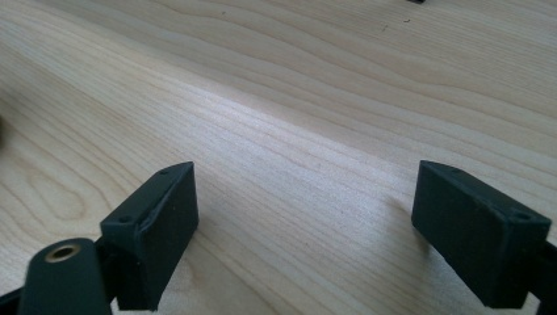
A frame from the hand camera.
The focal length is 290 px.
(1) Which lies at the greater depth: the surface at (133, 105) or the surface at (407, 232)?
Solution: surface at (133, 105)
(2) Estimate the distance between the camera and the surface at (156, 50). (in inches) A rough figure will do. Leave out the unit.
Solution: 7
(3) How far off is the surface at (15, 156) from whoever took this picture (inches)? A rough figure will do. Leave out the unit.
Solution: 6
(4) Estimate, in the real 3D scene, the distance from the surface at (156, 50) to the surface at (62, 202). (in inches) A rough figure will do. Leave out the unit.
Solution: 4
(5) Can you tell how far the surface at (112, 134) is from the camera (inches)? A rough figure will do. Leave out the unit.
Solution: 6
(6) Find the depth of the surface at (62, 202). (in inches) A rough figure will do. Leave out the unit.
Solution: 5
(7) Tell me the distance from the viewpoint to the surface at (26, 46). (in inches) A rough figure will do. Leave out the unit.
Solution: 7
